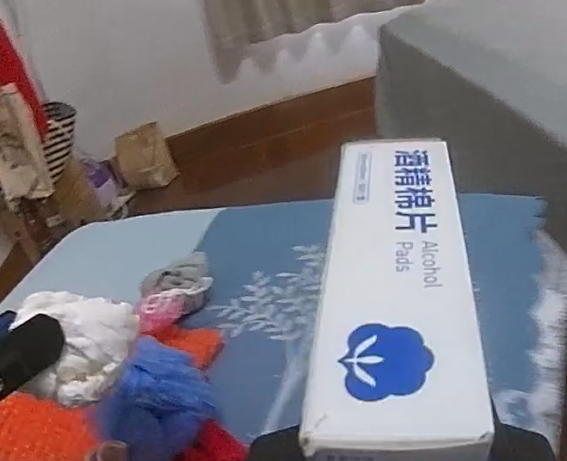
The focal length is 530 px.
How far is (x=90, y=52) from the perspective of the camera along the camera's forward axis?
2093 millimetres

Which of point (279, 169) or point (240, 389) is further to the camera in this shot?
point (279, 169)

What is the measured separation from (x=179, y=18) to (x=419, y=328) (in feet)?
7.278

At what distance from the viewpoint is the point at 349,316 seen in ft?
0.325

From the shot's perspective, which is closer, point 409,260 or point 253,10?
point 409,260

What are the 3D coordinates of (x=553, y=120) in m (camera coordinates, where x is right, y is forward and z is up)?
(0.397, 0.708, 0.171)

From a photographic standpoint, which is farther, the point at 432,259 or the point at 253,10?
the point at 253,10

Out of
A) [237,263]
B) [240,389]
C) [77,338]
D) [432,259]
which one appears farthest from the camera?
[237,263]

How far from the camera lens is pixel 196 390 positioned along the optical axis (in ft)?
0.953

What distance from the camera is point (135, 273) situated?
53.9cm

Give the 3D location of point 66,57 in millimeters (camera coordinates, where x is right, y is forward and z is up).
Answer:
(-972, 2085, 740)

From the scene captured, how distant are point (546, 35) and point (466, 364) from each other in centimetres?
119.2

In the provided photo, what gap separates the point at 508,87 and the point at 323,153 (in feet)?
4.240

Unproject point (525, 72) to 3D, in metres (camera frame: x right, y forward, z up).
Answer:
(0.432, 0.870, 0.298)

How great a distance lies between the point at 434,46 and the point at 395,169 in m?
1.255

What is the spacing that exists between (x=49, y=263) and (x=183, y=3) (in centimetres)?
170.0

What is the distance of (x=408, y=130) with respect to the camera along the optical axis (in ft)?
5.424

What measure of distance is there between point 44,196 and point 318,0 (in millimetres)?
1287

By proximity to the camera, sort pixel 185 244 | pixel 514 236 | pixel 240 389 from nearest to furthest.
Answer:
1. pixel 240 389
2. pixel 514 236
3. pixel 185 244

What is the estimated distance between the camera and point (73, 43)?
2065 millimetres

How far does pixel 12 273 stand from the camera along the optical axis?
1.793 metres

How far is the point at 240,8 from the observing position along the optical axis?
2.020 m

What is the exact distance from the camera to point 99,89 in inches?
85.96
